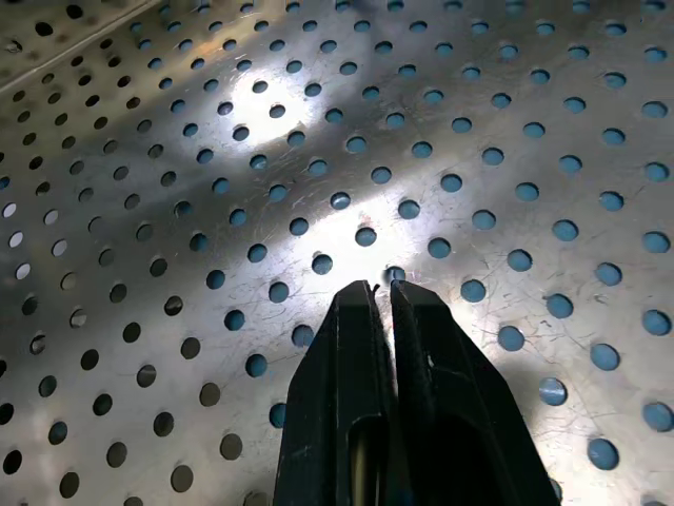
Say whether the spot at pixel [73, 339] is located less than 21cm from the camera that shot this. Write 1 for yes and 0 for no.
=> 1
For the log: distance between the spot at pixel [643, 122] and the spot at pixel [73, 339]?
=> 18.6cm
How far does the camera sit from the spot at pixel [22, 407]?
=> 12.6cm
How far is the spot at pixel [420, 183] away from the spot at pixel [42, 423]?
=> 13.5cm
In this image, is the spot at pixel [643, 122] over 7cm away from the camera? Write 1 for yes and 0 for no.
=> 1
